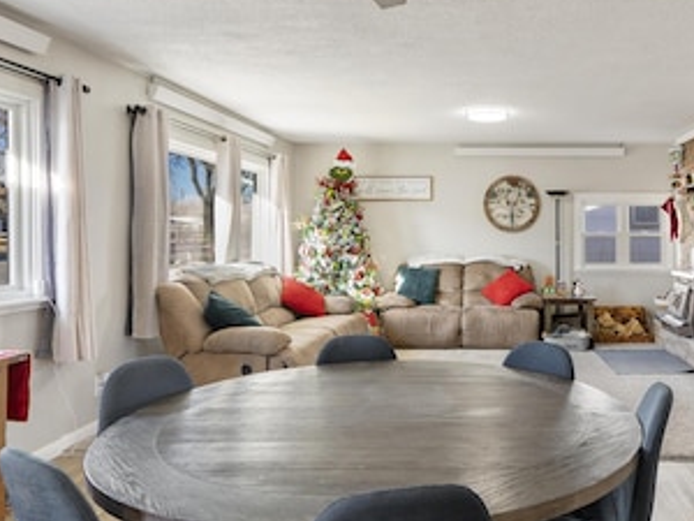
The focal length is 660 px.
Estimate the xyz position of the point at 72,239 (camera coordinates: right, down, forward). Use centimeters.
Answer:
(-144, -12, 402)

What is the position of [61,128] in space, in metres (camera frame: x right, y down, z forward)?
(-1.51, -0.73, 4.02)

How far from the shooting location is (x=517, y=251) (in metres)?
7.94

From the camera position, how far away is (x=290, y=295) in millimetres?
6656

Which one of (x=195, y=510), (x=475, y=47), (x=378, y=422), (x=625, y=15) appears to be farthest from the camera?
(x=475, y=47)

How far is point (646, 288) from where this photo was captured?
298 inches

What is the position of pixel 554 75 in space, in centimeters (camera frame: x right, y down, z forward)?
(145, -130, 440)

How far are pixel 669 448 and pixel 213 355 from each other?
3094mm

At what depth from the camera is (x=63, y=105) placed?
4033mm

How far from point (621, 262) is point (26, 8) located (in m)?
6.49

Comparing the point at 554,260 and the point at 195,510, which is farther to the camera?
the point at 554,260

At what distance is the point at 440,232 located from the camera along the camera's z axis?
814 centimetres

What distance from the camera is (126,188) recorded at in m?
4.84

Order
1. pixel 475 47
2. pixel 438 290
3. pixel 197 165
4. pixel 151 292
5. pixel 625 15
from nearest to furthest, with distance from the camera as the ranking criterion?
pixel 625 15
pixel 475 47
pixel 151 292
pixel 197 165
pixel 438 290

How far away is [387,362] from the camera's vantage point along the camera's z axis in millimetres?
2887

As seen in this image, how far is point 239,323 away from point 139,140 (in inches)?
56.5

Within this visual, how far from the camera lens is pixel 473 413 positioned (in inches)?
76.2

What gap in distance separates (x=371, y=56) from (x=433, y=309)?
3754 mm

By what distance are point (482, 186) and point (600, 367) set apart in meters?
2.88

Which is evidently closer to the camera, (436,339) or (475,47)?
(475,47)

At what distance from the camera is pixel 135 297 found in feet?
15.8

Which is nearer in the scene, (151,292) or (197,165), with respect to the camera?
(151,292)

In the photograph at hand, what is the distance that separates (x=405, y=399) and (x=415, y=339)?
5.24 meters
